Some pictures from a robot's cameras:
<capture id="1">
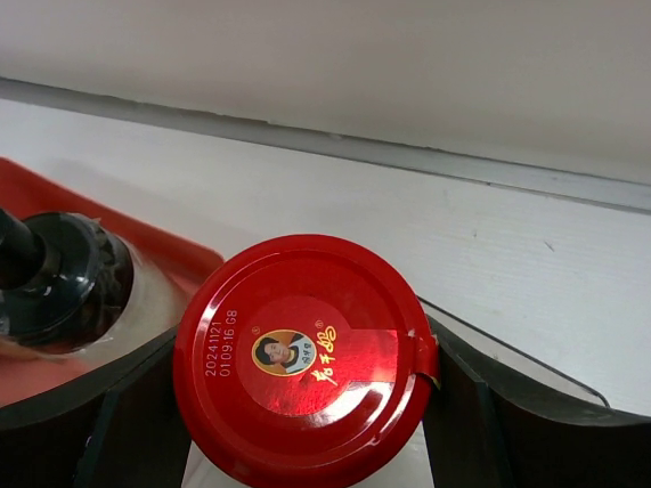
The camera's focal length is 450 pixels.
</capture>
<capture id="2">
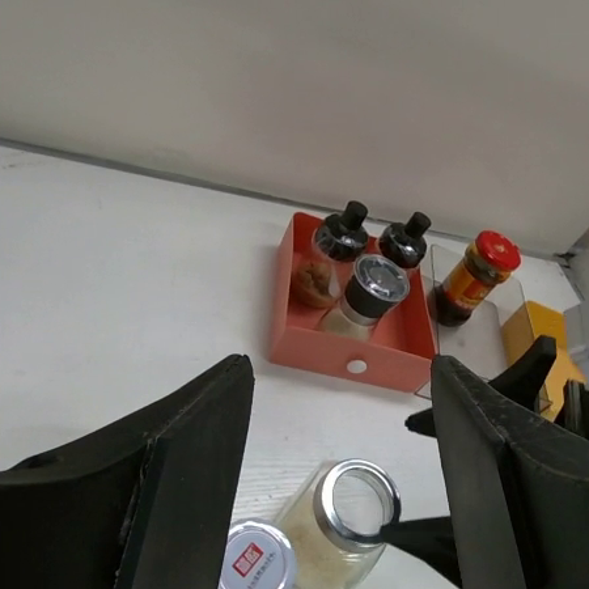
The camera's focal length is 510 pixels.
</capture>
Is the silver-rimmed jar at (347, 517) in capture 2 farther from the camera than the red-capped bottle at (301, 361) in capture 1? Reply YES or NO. YES.
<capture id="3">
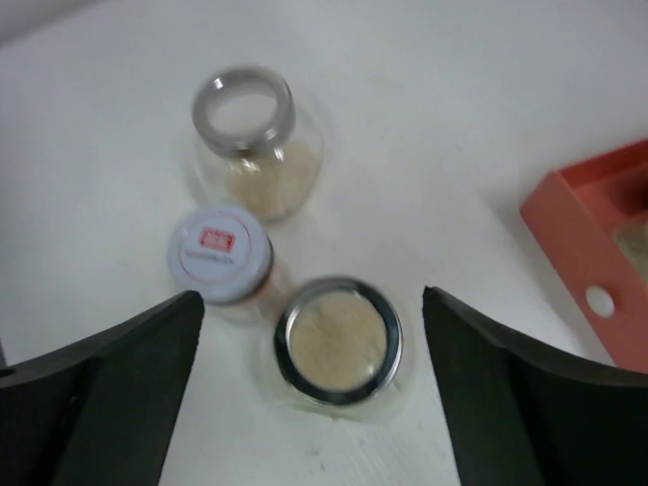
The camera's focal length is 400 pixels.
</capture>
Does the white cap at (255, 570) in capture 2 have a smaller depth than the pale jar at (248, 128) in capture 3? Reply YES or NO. NO.
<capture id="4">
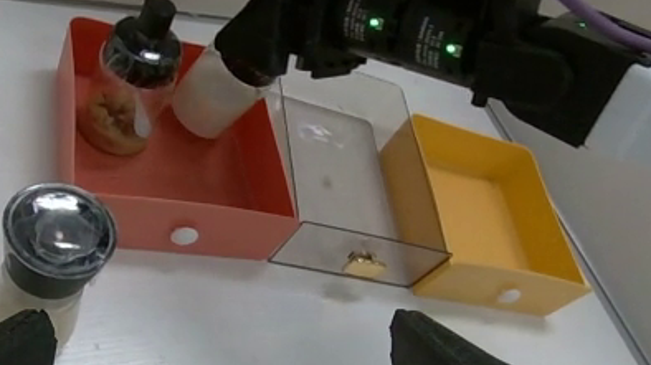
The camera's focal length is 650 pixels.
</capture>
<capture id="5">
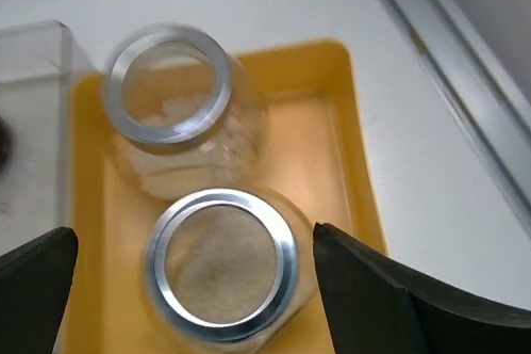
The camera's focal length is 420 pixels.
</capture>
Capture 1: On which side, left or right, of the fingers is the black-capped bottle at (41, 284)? Left.
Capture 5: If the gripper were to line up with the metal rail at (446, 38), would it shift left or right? Right.
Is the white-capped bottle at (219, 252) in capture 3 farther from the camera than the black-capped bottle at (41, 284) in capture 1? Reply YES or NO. YES.
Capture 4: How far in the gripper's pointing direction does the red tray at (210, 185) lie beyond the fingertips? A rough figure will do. ~13 in.
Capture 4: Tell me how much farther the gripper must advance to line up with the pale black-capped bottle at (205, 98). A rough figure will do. ~14 in.
